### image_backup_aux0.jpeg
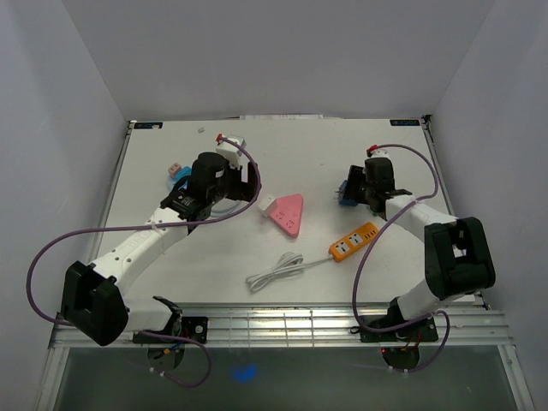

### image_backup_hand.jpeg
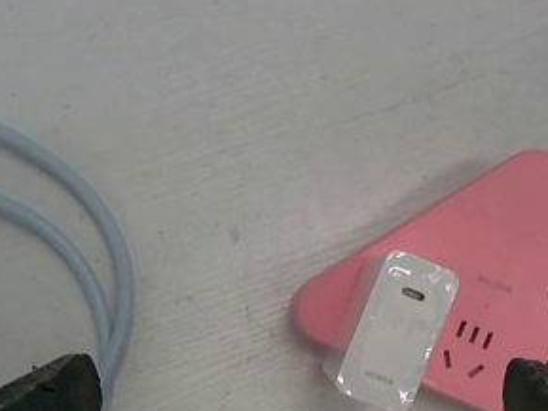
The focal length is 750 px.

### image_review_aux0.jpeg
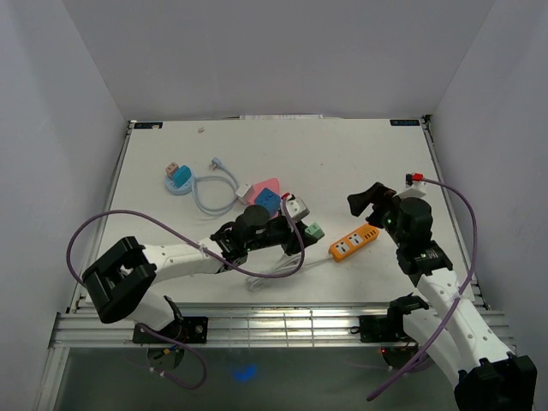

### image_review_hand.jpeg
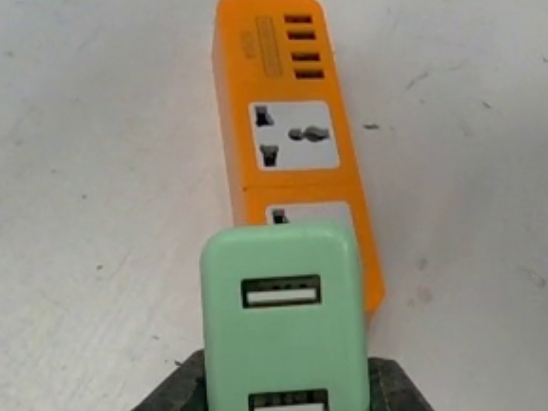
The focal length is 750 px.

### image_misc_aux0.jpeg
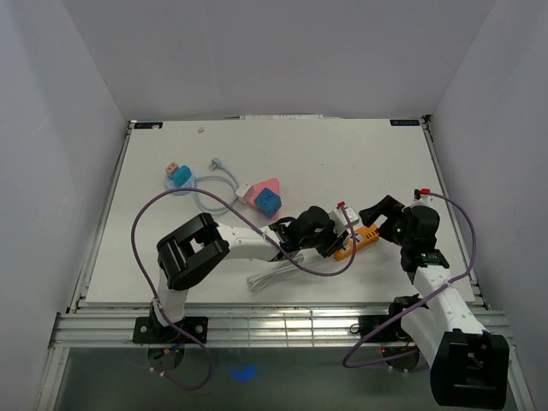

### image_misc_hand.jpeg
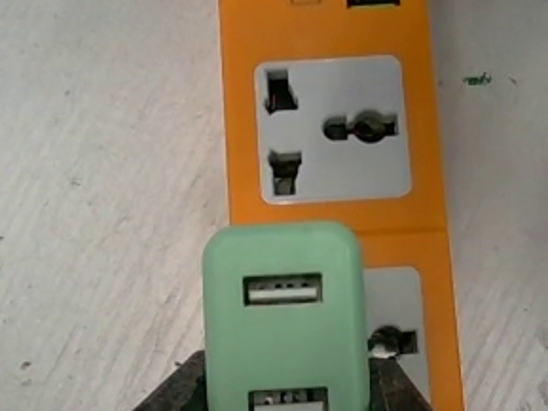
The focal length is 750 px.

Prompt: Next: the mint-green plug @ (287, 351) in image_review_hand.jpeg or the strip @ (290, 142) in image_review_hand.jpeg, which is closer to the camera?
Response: The mint-green plug.

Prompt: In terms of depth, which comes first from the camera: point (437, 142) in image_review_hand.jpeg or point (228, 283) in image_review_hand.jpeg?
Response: Point (228, 283) in image_review_hand.jpeg.

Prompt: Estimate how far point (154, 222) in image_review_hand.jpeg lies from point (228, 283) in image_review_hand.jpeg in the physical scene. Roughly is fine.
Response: About 8 in.

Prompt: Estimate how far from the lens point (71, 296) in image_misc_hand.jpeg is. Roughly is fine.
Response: About 8 in.

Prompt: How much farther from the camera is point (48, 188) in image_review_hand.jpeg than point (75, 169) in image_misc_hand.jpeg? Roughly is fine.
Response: 5 in.

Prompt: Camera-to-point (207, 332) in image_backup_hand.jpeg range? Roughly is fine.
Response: About 13 in.

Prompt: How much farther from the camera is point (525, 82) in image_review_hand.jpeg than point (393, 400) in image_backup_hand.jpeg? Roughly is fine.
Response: 5 in.

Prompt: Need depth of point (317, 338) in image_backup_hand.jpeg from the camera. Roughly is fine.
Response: About 12 in.

